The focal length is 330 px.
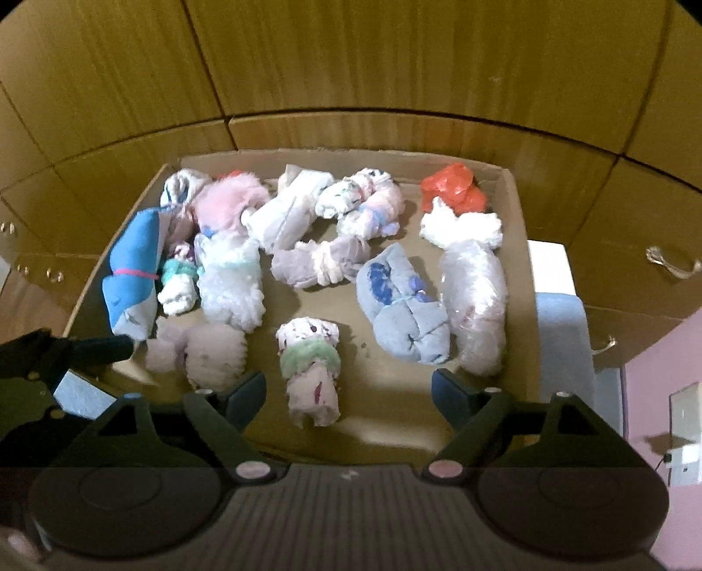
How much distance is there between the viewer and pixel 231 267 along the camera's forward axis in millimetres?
205

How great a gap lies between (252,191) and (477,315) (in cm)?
18.0

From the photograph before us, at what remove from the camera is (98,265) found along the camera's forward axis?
21.9 centimetres

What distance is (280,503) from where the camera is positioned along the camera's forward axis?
46 mm

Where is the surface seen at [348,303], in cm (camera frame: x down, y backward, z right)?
(0.3, -21.8, -0.4)

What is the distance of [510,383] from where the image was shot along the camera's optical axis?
164 millimetres

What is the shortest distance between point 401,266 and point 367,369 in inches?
2.54

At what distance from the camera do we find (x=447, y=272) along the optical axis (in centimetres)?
19.7

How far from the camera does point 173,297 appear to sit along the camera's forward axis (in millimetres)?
217

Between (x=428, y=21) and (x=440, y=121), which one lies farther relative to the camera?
(x=440, y=121)

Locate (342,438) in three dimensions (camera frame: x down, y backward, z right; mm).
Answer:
(79, -175, -6)

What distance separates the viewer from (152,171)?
307 mm

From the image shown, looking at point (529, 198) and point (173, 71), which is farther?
point (529, 198)

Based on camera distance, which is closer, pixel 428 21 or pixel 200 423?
pixel 200 423

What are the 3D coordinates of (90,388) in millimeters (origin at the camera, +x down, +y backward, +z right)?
(80, -214, -235)

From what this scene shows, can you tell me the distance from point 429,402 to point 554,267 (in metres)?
0.157

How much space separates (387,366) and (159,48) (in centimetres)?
30.8

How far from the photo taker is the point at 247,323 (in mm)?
194

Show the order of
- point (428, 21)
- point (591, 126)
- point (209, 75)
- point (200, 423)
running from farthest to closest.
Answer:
point (209, 75) → point (591, 126) → point (428, 21) → point (200, 423)

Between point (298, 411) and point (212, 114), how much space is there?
0.832 ft

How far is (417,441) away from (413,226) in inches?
6.04

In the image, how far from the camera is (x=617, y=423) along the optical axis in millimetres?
476

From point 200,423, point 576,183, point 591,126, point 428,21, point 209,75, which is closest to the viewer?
point 200,423
